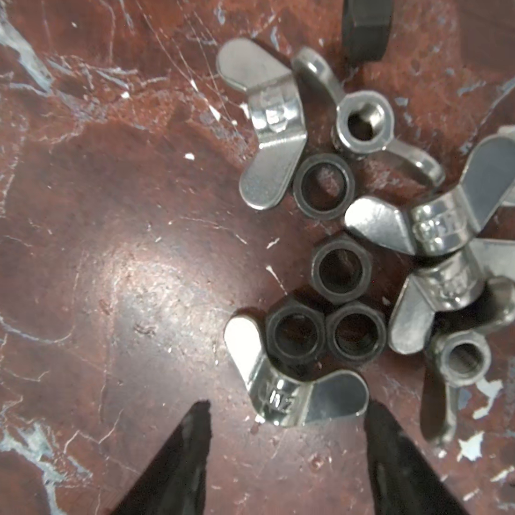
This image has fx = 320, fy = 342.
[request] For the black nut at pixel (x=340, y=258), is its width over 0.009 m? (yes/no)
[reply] Yes
